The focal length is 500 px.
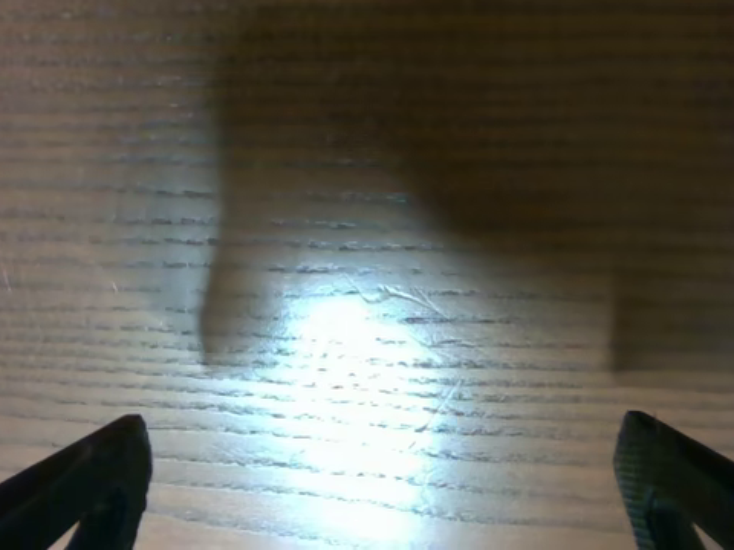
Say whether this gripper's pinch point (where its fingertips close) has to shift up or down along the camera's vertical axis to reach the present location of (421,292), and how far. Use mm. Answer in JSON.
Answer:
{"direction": "up", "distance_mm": 31}

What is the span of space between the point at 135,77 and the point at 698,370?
0.423ft

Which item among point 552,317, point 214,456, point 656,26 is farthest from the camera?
point 214,456

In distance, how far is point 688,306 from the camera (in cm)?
10.0

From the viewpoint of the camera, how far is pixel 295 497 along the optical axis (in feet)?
0.419

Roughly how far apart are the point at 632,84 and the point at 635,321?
0.047m

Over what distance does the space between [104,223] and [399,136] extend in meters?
0.063

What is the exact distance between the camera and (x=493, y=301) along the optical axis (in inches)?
4.06

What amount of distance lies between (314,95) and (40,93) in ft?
0.172

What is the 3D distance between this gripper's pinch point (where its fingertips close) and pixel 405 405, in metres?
0.021

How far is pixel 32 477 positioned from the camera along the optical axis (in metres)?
0.070

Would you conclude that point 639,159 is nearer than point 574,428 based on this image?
Yes

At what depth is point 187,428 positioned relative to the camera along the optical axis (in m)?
0.122

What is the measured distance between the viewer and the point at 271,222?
101 millimetres

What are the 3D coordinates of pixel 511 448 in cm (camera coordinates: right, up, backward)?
(3.4, -4.1, -11.7)

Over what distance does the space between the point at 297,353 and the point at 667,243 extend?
80 millimetres

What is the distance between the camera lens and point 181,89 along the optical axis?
9.2cm

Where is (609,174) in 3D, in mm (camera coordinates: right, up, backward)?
(46, 19, -92)

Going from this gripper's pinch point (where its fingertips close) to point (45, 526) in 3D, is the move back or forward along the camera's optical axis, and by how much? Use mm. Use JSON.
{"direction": "back", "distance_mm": 27}

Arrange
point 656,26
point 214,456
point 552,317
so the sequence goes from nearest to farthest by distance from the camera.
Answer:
point 656,26 → point 552,317 → point 214,456

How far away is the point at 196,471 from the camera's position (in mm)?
127

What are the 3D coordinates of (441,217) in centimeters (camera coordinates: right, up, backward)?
(1.5, 1.1, -9.7)

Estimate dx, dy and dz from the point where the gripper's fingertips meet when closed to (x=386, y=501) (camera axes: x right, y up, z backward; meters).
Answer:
(0.003, -0.023, -0.031)

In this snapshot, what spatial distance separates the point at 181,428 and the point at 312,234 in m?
0.061

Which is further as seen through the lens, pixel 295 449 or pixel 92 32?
pixel 295 449

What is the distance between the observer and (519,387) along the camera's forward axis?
110 millimetres

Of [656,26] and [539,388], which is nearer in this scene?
[656,26]
